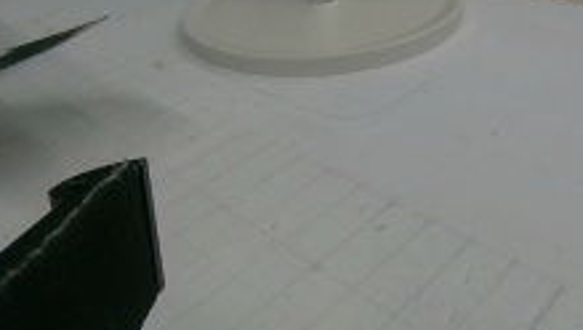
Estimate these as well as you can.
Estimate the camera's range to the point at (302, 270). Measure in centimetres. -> From the lens, the point at (302, 270) is about 21.7 centimeters away.
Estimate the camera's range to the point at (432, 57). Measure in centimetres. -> From the lens, the point at (432, 57) is about 35.3 centimeters away.
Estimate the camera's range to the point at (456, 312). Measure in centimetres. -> From the lens, the point at (456, 312) is about 19.0 centimeters away.
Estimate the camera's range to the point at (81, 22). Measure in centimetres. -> From the lens, the point at (81, 22) is about 48.3 centimeters away.
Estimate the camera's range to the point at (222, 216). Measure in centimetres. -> From the lens, the point at (222, 216) is about 25.0 centimeters away.
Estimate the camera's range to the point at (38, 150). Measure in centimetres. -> From the lens, the point at (38, 150) is about 31.8 centimeters away.
